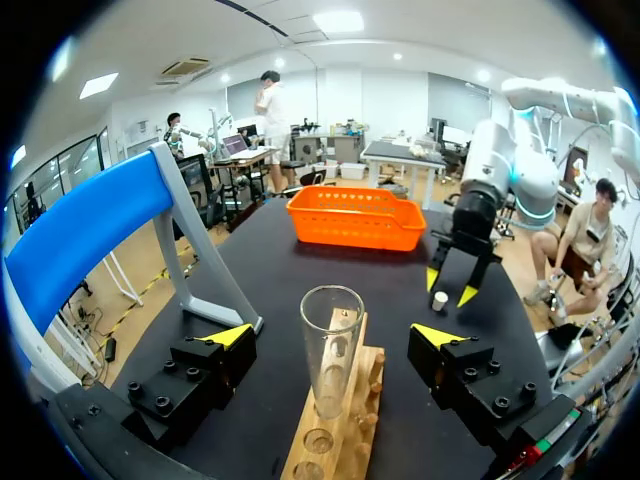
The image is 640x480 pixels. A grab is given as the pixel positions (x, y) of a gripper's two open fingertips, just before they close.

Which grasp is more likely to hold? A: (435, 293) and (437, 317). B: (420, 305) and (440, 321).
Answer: A

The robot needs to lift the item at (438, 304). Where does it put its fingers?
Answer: [[426, 305], [447, 303]]

